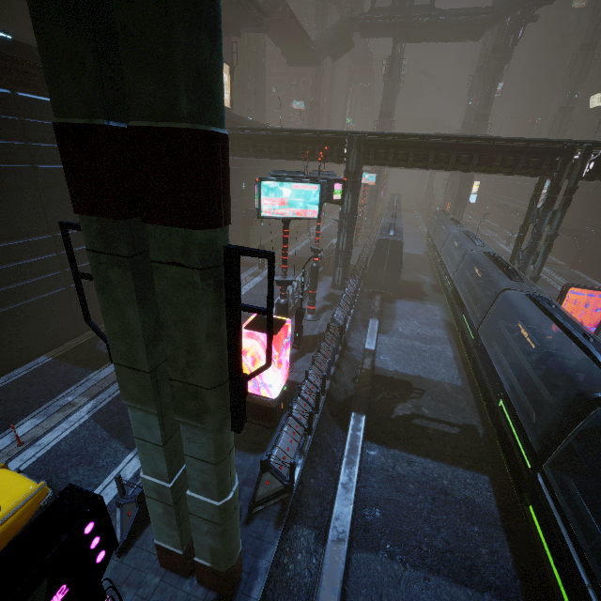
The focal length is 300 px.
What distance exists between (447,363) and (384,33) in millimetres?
53877

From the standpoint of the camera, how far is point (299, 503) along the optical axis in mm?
10055

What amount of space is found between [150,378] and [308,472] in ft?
27.3

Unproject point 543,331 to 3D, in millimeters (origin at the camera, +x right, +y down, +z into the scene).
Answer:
(11070, 1435, 13703)

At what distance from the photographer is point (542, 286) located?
101 feet

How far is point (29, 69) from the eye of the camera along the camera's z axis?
13477 mm

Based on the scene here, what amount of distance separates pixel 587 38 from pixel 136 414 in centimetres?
8181

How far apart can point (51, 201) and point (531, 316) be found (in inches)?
972

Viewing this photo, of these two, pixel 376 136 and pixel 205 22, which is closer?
pixel 205 22

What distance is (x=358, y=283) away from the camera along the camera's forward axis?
84.2ft

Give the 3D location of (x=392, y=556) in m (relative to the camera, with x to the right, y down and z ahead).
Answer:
(2.88, 8.05, 9.45)

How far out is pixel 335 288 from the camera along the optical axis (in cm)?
2636

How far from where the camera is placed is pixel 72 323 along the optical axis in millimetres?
17141

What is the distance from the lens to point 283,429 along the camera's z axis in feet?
37.4

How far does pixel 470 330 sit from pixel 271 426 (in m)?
13.0

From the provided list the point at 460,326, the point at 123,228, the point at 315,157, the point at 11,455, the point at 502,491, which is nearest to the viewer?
the point at 123,228

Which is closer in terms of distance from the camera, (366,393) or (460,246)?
(366,393)

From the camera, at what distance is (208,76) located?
10.6 feet

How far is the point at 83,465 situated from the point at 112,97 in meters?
11.8

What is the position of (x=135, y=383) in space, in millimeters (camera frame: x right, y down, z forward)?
(-2886, 1455, 5262)

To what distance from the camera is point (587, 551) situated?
22.0ft

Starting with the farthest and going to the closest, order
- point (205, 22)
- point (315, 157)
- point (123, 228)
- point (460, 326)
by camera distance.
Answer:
point (315, 157), point (460, 326), point (123, 228), point (205, 22)

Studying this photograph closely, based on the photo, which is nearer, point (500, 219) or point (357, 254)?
point (357, 254)
